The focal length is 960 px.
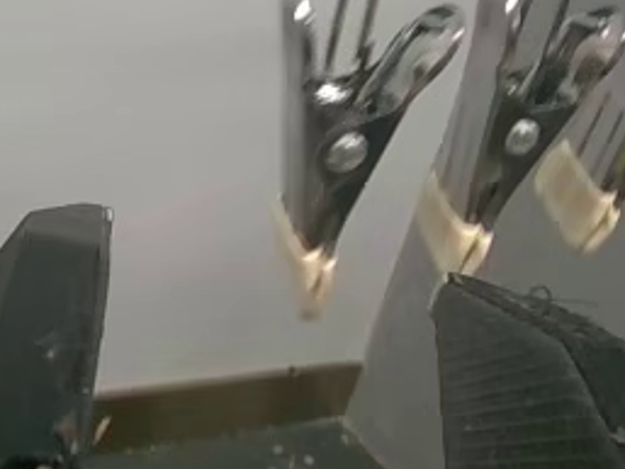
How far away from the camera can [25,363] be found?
6.9 cm

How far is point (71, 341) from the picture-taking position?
7.3cm

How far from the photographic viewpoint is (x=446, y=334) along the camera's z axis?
4.14 inches

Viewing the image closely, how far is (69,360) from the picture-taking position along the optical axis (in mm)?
71

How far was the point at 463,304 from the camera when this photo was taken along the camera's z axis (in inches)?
3.97

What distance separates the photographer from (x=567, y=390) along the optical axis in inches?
3.10

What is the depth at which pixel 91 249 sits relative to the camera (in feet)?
0.27
